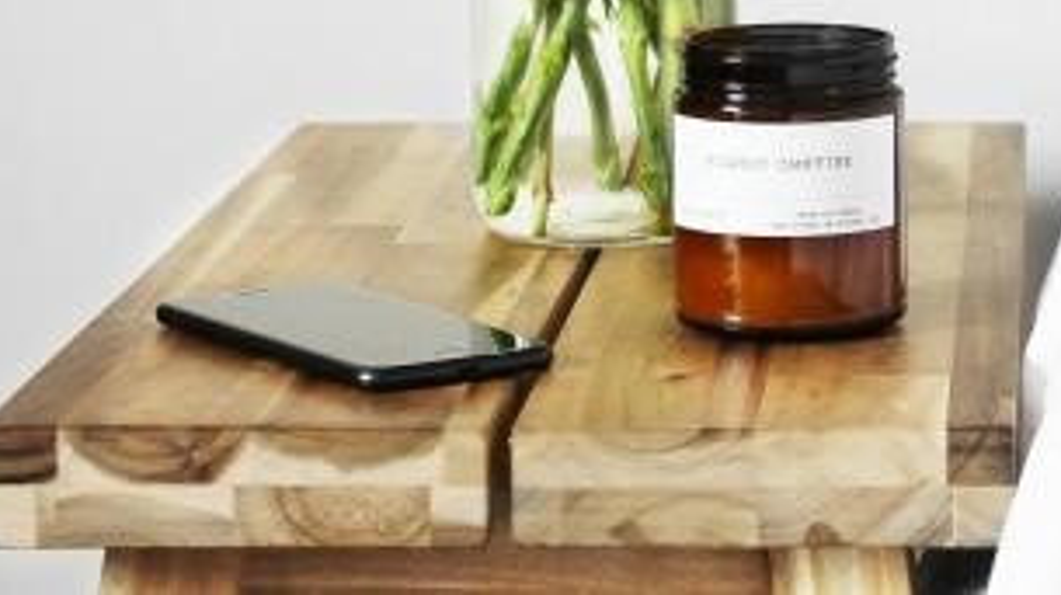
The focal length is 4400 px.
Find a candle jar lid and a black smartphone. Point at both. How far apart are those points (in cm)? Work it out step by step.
Candle jar lid: pixel (787, 64), depth: about 142.6 cm
Black smartphone: pixel (356, 335), depth: about 140.3 cm
Offset in the image plane: about 16.0 cm
Depth offset = 142.6 - 140.3 = 2.3 cm
Straight-line distance = sqrt(offset in the image plane^2 + depth offset^2) = sqrt(16.0^2 + 2.3^2) = 16.2 cm
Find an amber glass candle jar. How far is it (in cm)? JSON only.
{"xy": [787, 182], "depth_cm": 142.0}
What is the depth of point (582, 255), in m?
1.532
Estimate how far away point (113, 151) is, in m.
1.868
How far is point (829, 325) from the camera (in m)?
1.427
